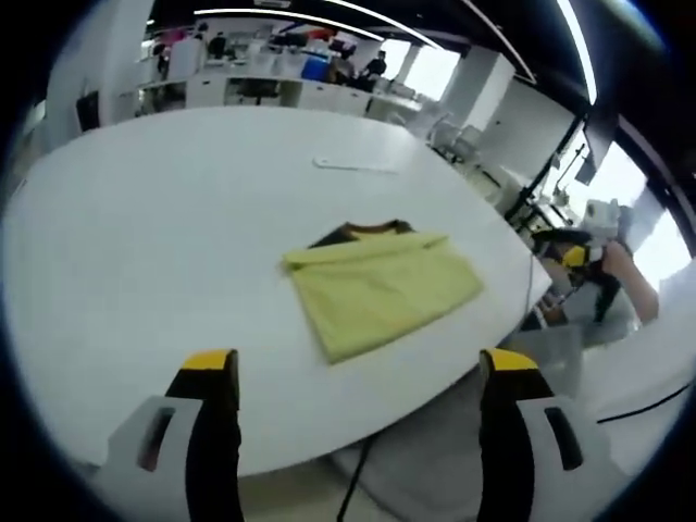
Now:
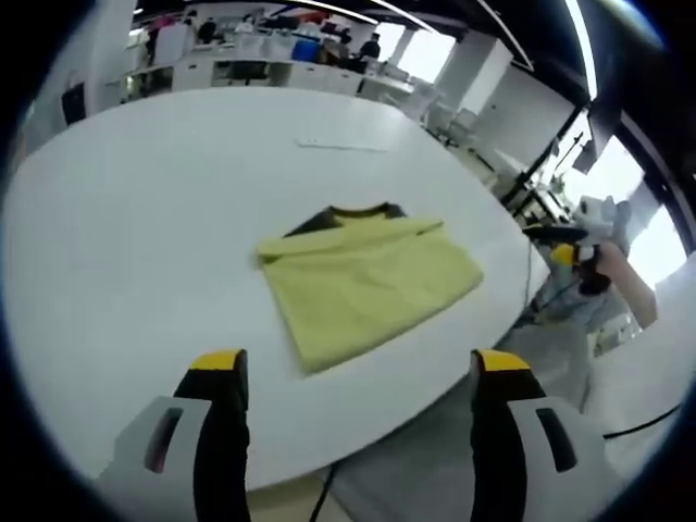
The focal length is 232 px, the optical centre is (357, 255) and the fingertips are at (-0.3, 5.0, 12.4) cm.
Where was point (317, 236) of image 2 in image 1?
[337, 248]
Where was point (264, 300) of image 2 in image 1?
[291, 303]
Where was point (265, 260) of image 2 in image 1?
[294, 268]
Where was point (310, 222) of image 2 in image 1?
[329, 236]
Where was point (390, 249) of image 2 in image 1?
[402, 260]
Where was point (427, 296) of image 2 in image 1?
[435, 301]
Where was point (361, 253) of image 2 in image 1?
[376, 264]
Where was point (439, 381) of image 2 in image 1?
[447, 373]
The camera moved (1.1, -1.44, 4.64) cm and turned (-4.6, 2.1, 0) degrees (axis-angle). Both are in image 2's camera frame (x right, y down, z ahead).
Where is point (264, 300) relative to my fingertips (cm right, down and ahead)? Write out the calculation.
Same point in image 1: (291, 303)
Lens distortion: too large to triangulate
Depth ≈ 25.7 cm
Right of the camera ≈ -11.0 cm
Down from the camera ≈ 5.4 cm
From the fingertips = (right, down, depth) − fingertips = (-11.0, 5.4, 25.7) − (-0.3, 5.0, 12.4) = (-10.7, 0.4, 13.3) cm
Between the fingers? no
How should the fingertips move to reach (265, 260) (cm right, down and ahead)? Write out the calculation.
Same point in image 1: (294, 268)
Lens distortion: too large to triangulate
Depth ≈ 28.2 cm
Right of the camera ≈ -11.8 cm
Down from the camera ≈ 0.6 cm
From the fingertips = (right, down, depth) − fingertips = (-11.8, 0.6, 28.2) − (-0.3, 5.0, 12.4) = (-11.5, -4.4, 15.8) cm
Between the fingers? no
